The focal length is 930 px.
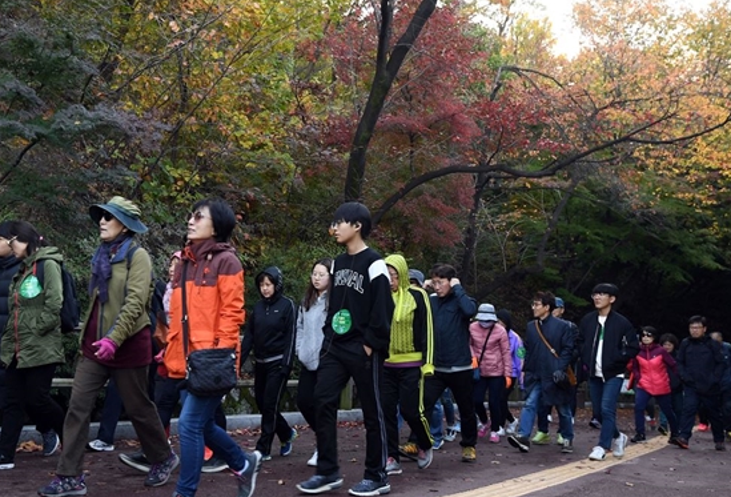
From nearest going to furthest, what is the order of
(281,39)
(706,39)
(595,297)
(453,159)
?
(595,297), (281,39), (453,159), (706,39)

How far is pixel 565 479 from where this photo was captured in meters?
8.70

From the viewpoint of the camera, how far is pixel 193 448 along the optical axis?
5.73 meters

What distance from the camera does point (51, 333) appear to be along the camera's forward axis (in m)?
7.44

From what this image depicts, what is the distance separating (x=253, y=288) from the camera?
49.3 feet

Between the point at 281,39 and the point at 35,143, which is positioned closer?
the point at 35,143

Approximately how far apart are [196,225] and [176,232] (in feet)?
24.4

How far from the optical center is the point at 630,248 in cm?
2918

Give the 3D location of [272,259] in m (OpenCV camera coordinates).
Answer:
(-1.60, 0.18, 16.09)

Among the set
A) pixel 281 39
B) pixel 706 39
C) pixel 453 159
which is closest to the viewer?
pixel 281 39

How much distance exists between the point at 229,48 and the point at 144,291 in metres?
9.15

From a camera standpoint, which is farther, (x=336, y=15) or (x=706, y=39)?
(x=706, y=39)

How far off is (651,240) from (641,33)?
691 cm

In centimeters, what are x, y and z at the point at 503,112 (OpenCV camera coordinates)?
(267, -261, 1789)

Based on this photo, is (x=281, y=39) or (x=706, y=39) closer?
(x=281, y=39)

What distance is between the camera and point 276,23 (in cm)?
1511

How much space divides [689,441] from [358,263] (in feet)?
31.9

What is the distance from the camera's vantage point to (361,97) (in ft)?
60.7

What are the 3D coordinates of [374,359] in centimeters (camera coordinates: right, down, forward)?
(7, 82, 694)

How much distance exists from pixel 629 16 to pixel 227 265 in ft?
89.3

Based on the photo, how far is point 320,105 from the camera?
1908 centimetres

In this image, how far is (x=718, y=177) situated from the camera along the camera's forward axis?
27551mm

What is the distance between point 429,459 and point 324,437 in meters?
2.29
